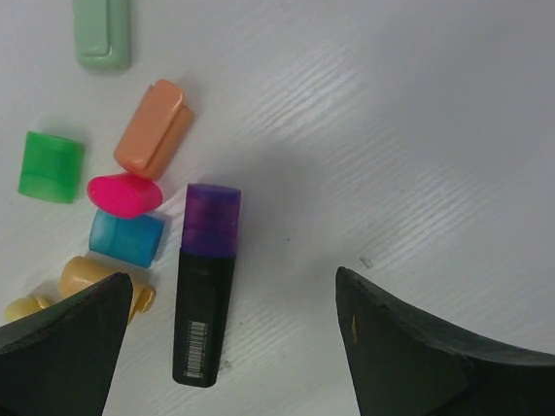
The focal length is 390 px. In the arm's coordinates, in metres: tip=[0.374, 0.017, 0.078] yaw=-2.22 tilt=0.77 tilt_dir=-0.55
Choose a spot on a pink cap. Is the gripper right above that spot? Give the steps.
Pink cap: pixel (123, 194)
Going straight down, the gripper lands at: (244, 259)
Error right in the picture: about -0.048 m
Error up in the picture: about 0.034 m
Picture right, in the arm's axes = (cos(yaw), sin(yaw)) = (cos(-2.22), sin(-2.22)) = (-0.605, -0.797)
Picture up, in the arm's axes = (-sin(yaw), cos(yaw)) = (0.797, -0.605)
Move = error right * picture right + error up * picture up = -0.048 * (-0.605, -0.797) + 0.034 * (0.797, -0.605) = (0.056, 0.018) m
New position = tip + move = (0.374, 0.017) + (0.056, 0.018) = (0.430, 0.035) m
Distance to move = sqrt(0.056^2 + 0.018^2) = 0.059 m
Lined up (within 0.02 m)? 0.059 >= 0.02, so no
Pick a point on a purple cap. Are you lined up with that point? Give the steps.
Purple cap: pixel (212, 206)
Going straight down, the gripper lands at: (244, 259)
Error right in the picture: about -0.013 m
Error up in the picture: about 0.028 m
Picture right, in the arm's axes = (cos(yaw), sin(yaw)) = (cos(-2.22), sin(-2.22)) = (-0.605, -0.797)
Picture up, in the arm's axes = (-sin(yaw), cos(yaw)) = (0.797, -0.605)
Move = error right * picture right + error up * picture up = -0.013 * (-0.605, -0.797) + 0.028 * (0.797, -0.605) = (0.030, -0.007) m
New position = tip + move = (0.374, 0.017) + (0.030, -0.007) = (0.404, 0.010) m
Distance to move = sqrt(0.030^2 + (-0.007)^2) = 0.031 m
Lined up (within 0.02 m)? 0.031 >= 0.02, so no
